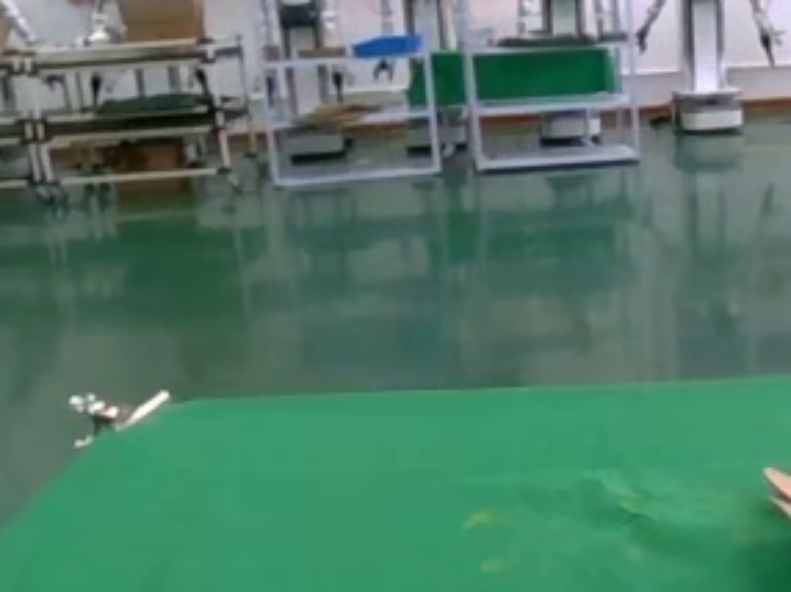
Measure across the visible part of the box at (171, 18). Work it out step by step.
Actual size ≈ 36.7 cm
Edges: (123, 20), (203, 17)
Size in the image = √((203 - 123)² + (20 - 17)²) = 80 px
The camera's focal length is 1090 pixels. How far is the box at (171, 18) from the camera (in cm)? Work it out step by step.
Distance from the camera = focal length × actual size / size in the image = 1090 × 36.7 / 80 = 500.0 cm
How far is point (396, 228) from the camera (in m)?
4.294
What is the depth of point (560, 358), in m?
2.947
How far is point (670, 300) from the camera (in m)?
3.321
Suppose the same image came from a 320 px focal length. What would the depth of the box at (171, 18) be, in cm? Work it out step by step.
Distance from the camera = focal length × actual size / size in the image = 320 × 36.7 / 80 = 146.8 cm
